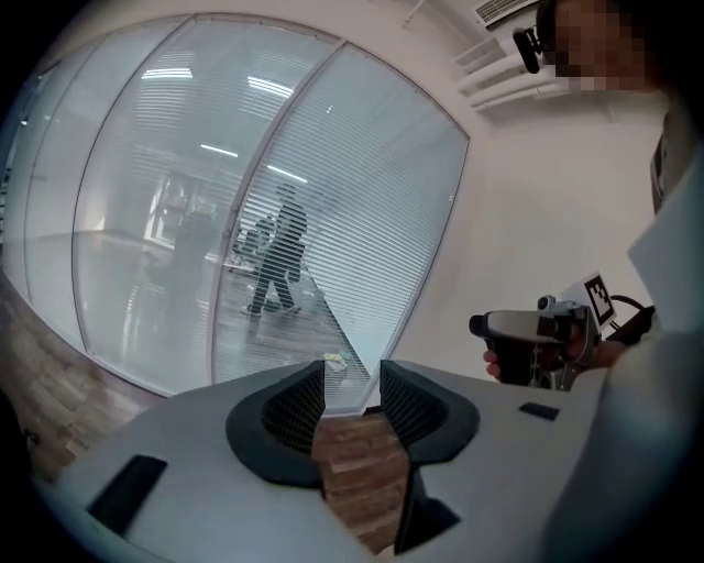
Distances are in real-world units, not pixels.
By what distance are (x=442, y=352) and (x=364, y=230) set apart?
3.025 ft

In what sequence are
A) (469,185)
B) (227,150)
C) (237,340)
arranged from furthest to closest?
(469,185) → (237,340) → (227,150)

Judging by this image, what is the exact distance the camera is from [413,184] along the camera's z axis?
0.847m

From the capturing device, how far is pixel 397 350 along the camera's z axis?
1.124 metres

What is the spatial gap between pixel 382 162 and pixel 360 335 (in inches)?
39.12

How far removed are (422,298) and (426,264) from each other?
23.8 centimetres

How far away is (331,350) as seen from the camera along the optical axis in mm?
937

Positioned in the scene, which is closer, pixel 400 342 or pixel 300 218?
pixel 300 218

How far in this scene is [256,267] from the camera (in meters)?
0.682

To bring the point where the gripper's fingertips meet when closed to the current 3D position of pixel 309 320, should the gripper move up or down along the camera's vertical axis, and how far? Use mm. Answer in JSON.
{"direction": "down", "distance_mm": 152}

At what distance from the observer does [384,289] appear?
963mm

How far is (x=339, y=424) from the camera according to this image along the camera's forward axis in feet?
3.370

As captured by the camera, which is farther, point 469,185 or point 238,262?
point 469,185

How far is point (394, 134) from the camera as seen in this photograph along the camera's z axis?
727 mm

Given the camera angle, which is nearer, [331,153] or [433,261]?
[331,153]

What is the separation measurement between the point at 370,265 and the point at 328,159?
22.27 inches

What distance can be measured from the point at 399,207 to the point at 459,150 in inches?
29.91

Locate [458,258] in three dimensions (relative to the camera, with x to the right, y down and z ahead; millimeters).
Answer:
(723, -154, 1025)

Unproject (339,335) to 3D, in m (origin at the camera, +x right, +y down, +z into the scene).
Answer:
(-0.077, 0.316, 0.931)

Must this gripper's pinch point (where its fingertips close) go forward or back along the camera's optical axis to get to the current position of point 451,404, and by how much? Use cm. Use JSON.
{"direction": "back", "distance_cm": 6.0}

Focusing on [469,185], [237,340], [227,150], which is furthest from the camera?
[469,185]

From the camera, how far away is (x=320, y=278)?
0.804m

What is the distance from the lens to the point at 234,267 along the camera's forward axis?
25.32 inches

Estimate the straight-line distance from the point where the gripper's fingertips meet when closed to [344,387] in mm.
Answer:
1195

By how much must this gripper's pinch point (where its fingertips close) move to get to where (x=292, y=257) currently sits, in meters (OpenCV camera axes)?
(-0.285, -0.161, 0.620)

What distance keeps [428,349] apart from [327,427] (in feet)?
3.062

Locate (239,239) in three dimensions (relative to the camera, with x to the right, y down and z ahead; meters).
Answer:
(-0.489, -0.182, 0.624)
